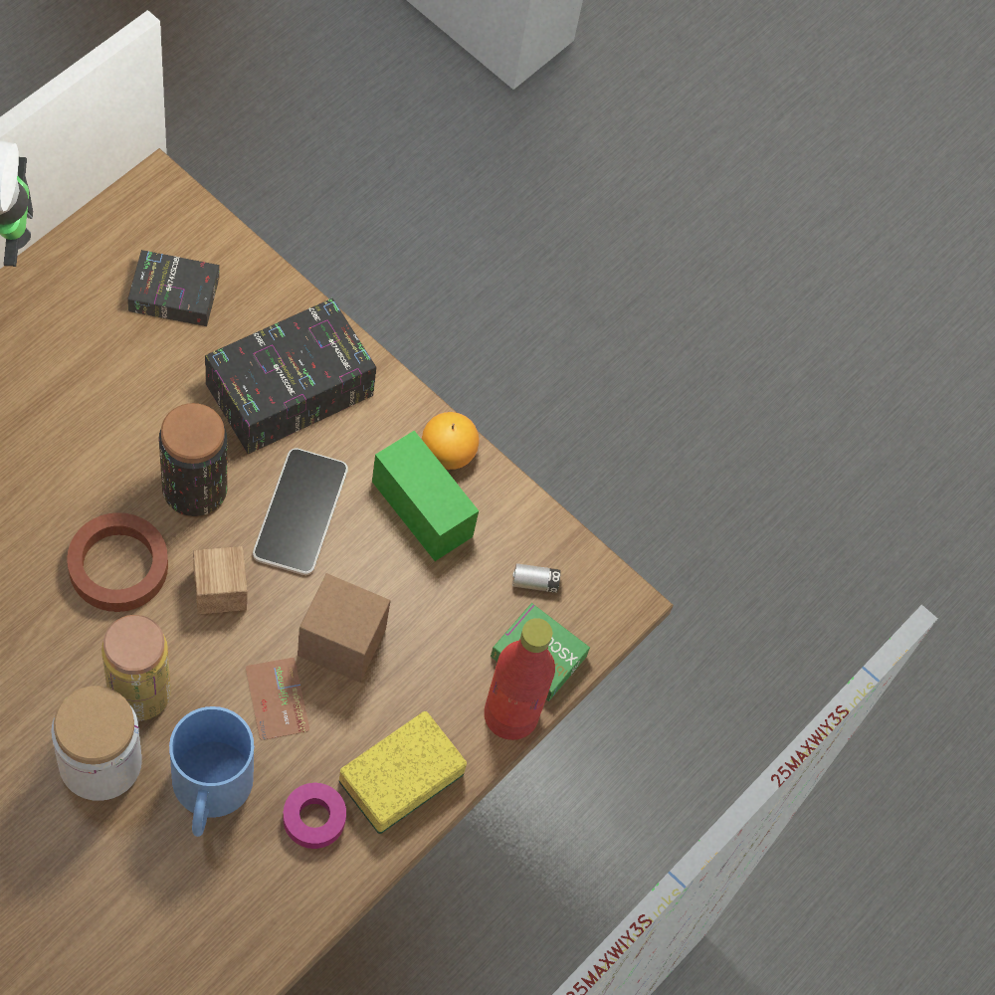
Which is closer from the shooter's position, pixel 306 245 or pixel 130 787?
pixel 130 787

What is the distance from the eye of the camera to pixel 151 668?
222.1 cm

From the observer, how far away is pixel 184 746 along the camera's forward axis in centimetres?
230.4

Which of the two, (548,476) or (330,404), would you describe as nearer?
(330,404)

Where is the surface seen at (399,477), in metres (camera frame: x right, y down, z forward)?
(-0.107, -0.022, 2.420)

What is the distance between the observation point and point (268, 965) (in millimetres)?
2239

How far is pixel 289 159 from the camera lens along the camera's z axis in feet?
11.90

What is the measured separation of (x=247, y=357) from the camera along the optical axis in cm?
246.4

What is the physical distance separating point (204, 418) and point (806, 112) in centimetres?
176.2

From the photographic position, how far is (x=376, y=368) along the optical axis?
2.55 meters

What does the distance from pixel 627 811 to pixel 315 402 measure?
99.9 centimetres

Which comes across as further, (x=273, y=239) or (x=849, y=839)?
(x=273, y=239)

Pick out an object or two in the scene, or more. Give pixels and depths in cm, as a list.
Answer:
- jar [97,743]: 219.4 cm

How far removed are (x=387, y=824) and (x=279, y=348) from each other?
21.75 inches

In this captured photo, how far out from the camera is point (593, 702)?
10.714 feet

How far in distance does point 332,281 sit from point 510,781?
0.88m

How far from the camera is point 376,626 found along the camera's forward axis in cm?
232.6

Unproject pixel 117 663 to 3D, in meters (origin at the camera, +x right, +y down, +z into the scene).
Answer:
(-0.380, 0.166, 2.209)
